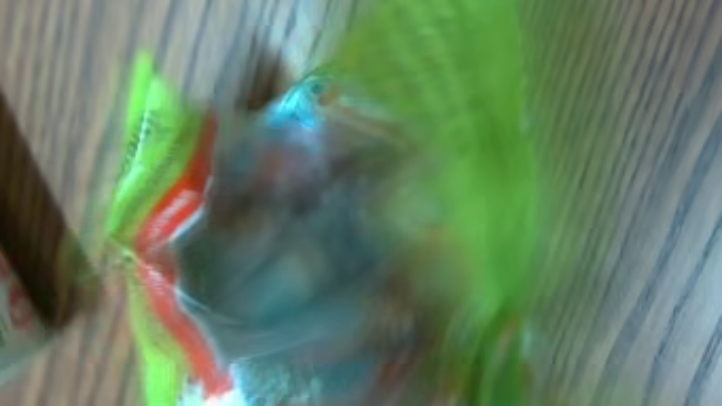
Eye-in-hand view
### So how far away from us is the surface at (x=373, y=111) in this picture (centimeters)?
Roughly 18.6 cm

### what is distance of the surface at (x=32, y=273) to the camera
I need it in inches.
Roughly 8.6 in

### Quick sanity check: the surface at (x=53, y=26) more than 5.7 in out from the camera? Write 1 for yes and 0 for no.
1

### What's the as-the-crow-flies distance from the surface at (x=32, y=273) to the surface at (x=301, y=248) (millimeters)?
Roughly 101 mm

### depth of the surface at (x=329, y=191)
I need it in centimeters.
Roughly 18.1 cm

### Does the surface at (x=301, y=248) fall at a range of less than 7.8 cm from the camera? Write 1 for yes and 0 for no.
0

